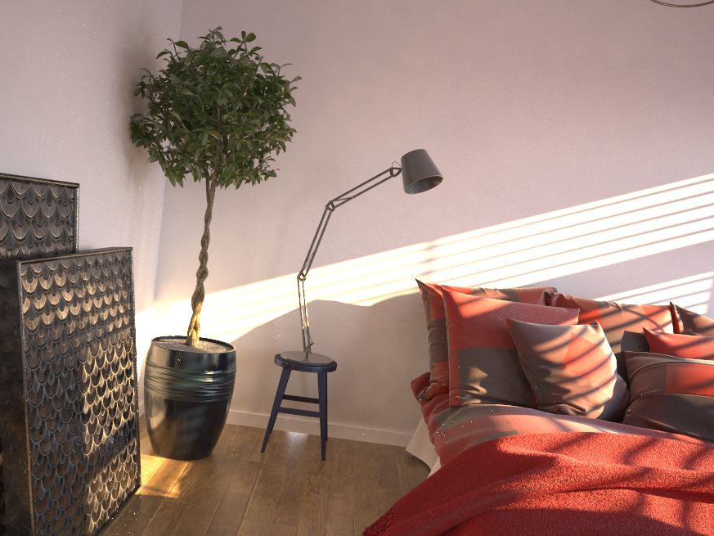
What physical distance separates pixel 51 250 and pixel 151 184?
57.5 inches

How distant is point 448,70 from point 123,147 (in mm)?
1782

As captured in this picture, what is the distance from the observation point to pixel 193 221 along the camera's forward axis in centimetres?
404

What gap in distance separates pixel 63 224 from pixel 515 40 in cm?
262

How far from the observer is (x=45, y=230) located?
230 cm

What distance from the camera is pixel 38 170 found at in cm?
241

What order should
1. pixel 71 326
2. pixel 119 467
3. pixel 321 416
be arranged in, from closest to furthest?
pixel 71 326 → pixel 119 467 → pixel 321 416

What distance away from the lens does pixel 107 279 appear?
2.70 m

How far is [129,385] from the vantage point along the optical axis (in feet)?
9.65

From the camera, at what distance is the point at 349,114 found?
13.1ft

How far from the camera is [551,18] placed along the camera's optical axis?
398cm

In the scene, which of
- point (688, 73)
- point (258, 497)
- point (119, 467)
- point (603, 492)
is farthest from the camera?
point (688, 73)

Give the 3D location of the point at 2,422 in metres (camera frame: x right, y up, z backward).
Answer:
(-0.99, -0.43, -1.98)

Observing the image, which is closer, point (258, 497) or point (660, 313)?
point (258, 497)

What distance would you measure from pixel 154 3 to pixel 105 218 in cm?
110

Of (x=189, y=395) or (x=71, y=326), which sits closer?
(x=71, y=326)

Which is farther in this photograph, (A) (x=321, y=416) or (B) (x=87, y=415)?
(A) (x=321, y=416)

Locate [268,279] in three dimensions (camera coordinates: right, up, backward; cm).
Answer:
(-50, -7, -406)

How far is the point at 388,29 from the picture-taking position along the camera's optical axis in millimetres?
3980

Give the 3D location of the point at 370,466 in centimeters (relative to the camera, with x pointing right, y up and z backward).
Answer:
(7, -103, -369)

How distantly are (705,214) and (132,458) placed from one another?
3.24 metres

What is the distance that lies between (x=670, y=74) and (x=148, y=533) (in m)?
3.47

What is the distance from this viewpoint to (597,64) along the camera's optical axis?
400 centimetres
